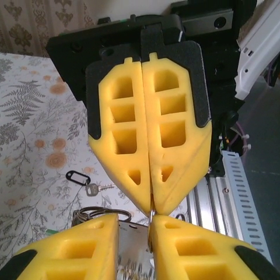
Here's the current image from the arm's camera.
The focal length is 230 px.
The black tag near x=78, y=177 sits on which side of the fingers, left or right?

left

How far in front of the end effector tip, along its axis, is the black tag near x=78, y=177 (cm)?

28.3

